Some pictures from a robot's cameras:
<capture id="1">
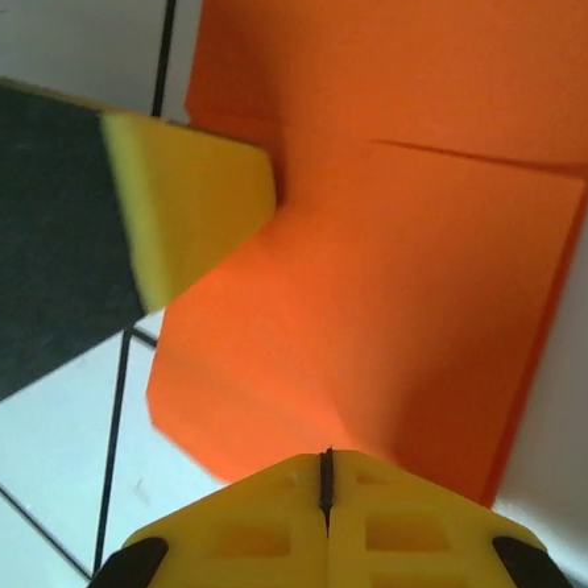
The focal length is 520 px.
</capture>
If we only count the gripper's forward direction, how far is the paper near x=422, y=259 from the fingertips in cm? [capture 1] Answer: 2.7
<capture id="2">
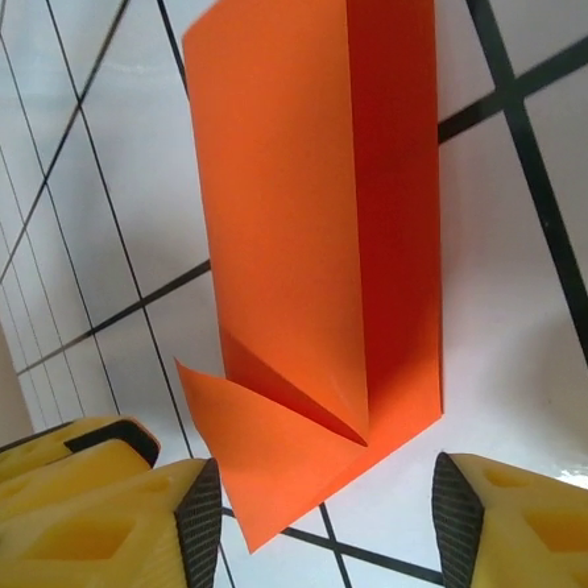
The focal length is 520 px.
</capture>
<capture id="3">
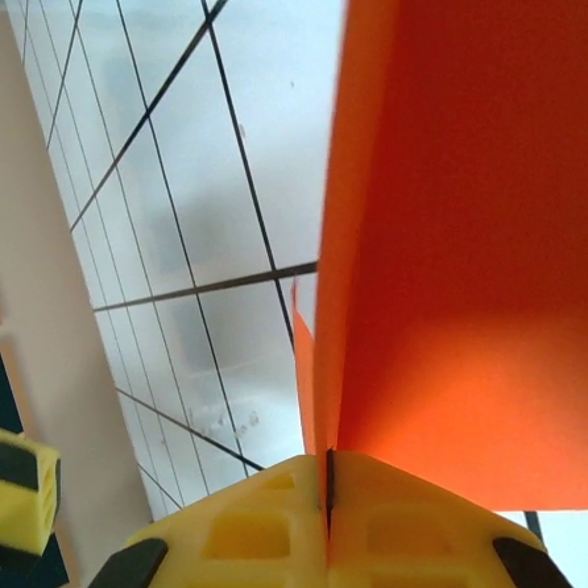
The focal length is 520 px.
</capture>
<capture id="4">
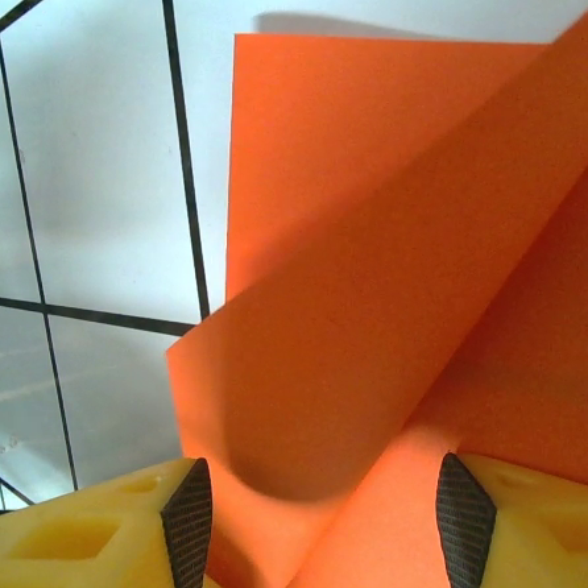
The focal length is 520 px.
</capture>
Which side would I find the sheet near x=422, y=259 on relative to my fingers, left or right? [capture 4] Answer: right
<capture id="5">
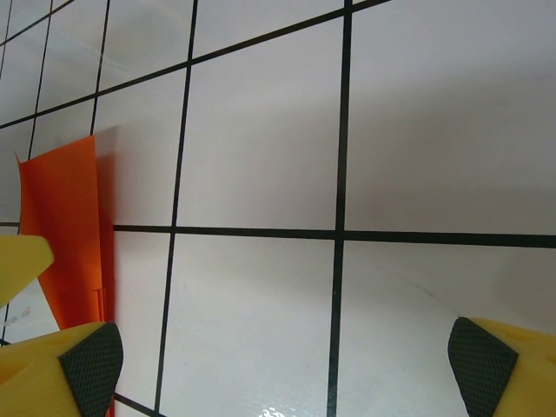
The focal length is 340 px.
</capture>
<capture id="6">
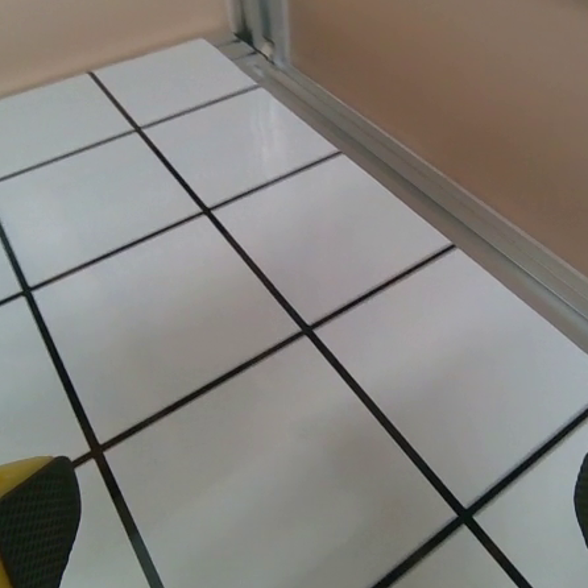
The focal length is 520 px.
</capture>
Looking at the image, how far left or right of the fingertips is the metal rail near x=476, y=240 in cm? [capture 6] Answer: right by 8.2
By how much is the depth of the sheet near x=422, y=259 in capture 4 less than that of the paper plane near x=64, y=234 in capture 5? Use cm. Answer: 15.5
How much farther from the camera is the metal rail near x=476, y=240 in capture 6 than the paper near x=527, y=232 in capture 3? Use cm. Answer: 17.2
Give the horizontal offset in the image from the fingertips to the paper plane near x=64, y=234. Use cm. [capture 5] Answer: left by 14.8
